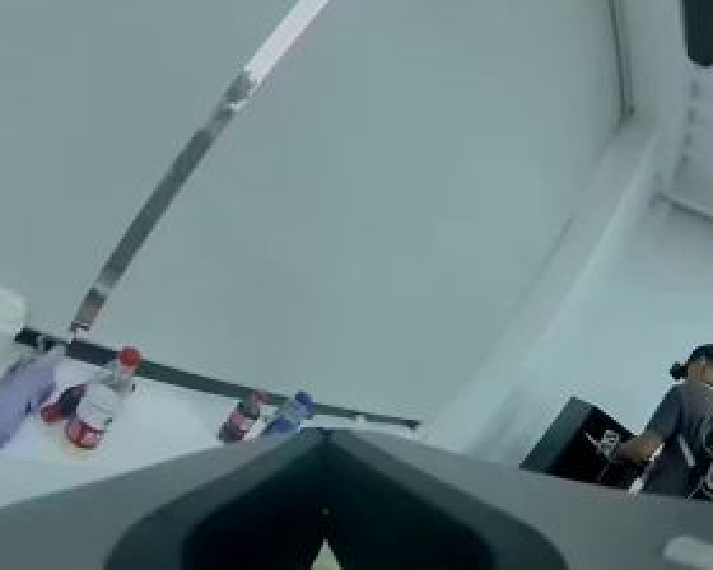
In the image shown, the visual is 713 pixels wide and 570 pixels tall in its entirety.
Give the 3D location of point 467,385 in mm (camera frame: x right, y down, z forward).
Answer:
(577, 525, 1964)

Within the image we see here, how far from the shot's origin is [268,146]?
68.9cm

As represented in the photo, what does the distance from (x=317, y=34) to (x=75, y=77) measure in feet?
1.44

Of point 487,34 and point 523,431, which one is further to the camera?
point 523,431

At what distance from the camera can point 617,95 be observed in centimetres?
179.9

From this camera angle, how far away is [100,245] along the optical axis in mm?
571

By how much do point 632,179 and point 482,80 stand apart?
150.0 centimetres

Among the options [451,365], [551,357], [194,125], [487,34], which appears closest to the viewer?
[194,125]

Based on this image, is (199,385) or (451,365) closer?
(199,385)

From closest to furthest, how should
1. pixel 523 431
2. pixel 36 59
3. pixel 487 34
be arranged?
pixel 36 59 < pixel 487 34 < pixel 523 431

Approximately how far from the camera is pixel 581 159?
1.76 m

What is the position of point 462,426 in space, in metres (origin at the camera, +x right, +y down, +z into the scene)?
(0.542, 0.722, 1.904)

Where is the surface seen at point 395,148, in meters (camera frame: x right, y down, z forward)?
(0.100, -0.333, 0.904)

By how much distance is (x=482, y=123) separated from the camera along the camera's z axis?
3.580 feet

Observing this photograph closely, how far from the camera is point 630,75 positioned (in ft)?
5.73

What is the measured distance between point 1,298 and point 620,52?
100.09 inches

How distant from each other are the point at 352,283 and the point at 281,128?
47.6cm

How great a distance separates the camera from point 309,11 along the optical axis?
1.984 feet

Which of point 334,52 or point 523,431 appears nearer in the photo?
point 334,52

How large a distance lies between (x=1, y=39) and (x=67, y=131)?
0.17 metres

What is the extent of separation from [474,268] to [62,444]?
138.0 centimetres

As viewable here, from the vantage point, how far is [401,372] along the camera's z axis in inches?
57.75

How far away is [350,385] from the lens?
127.8 cm
